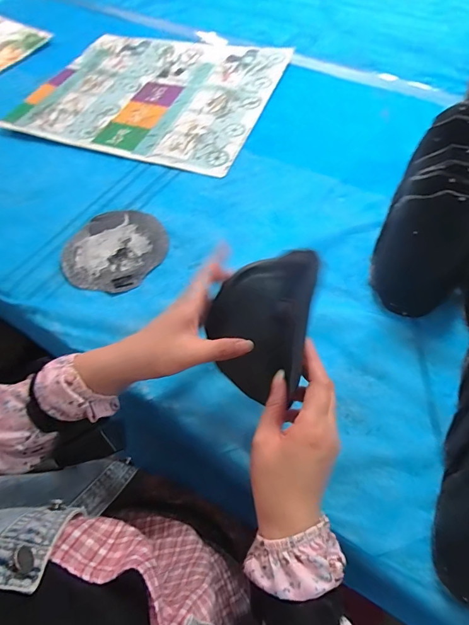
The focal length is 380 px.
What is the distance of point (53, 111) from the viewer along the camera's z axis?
0.749 m

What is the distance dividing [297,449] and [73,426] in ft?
0.693

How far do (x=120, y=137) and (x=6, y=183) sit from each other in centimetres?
21.3

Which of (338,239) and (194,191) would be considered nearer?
(338,239)

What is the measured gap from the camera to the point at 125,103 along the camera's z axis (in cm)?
75.8

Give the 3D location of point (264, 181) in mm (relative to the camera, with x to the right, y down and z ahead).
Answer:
(47, -204, 594)

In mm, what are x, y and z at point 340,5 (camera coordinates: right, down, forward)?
(244, -711, 879)

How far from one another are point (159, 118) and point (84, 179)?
0.634ft

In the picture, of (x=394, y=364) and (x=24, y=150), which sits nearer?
(x=394, y=364)

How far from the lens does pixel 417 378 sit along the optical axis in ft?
1.347

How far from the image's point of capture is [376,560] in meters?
0.336

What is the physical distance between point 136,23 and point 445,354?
1093 millimetres

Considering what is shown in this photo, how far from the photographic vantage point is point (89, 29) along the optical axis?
1013 mm

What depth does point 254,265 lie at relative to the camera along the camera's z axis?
37.1 centimetres

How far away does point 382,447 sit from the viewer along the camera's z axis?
14.87 inches

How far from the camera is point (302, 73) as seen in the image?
737mm

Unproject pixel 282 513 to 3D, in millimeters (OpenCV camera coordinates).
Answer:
(35, 149, 282)

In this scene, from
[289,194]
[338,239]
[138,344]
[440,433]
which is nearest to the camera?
[138,344]

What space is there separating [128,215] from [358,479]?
0.466 m

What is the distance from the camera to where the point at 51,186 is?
2.081 ft

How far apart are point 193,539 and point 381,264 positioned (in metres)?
0.363

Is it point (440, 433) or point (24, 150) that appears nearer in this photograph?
point (440, 433)

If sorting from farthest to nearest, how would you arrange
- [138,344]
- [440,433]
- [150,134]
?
[150,134] → [440,433] → [138,344]
